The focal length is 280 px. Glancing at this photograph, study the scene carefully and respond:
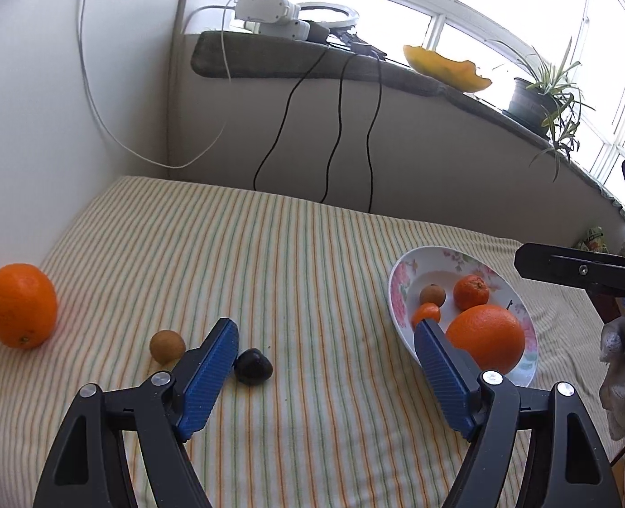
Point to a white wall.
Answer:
(37,128)

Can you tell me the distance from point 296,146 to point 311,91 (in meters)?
0.096

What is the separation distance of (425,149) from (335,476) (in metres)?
0.487

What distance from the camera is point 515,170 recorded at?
0.453m

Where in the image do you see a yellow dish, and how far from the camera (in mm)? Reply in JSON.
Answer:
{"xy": [445, 67], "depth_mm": 350}

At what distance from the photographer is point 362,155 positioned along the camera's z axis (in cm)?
44.8

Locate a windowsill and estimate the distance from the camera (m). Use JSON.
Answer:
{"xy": [286, 60], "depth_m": 0.345}

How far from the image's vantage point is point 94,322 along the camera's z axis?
6.43 inches

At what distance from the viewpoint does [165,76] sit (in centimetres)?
34.2

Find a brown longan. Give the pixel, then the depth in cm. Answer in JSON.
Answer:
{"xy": [166, 346], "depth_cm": 15.2}

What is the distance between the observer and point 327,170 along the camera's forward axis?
45.7 centimetres

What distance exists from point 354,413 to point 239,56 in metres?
0.467

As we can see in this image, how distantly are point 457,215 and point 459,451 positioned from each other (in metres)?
0.499

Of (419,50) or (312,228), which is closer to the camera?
(312,228)

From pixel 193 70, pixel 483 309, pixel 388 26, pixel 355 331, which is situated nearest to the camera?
pixel 483 309

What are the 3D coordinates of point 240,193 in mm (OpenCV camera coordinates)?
(-86, -71, 317)

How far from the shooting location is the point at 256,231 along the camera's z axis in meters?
0.276

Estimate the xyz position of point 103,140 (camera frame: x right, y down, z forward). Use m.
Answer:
(-0.261, -0.137, 0.249)

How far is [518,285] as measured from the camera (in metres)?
0.309

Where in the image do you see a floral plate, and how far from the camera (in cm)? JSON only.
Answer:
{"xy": [400, 282], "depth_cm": 22.9}

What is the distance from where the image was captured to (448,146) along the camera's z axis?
0.433 metres

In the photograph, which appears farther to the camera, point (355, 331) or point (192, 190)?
point (192, 190)

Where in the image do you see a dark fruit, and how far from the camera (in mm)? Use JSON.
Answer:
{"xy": [254, 366], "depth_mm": 163}
